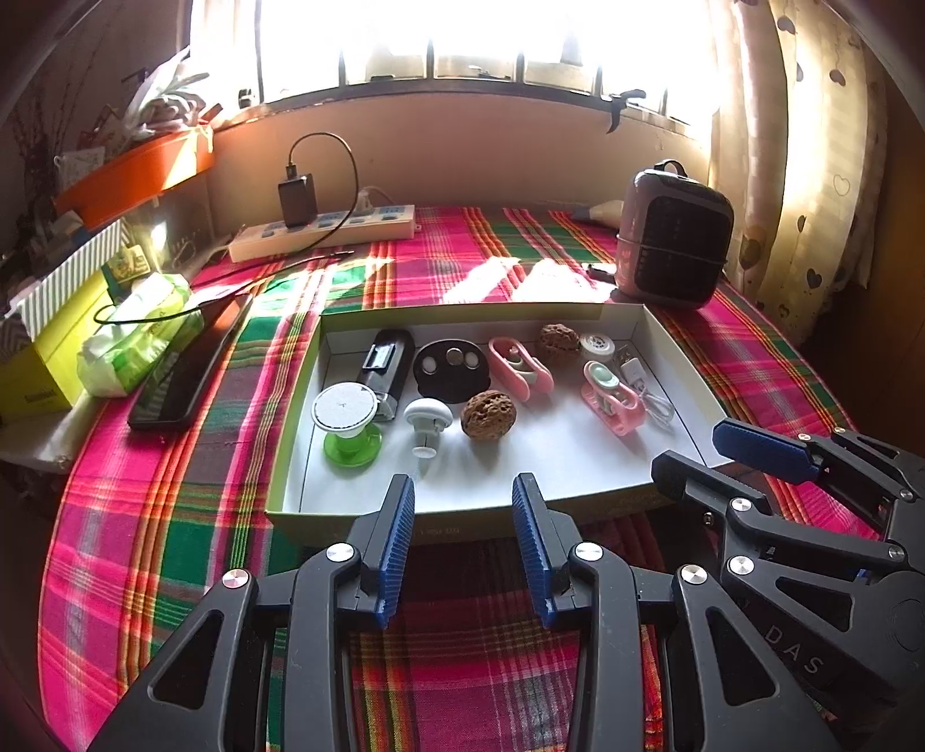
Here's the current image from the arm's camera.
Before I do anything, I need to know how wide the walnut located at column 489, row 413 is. around 2.9 cm
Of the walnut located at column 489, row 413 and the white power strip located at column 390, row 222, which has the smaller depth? the walnut
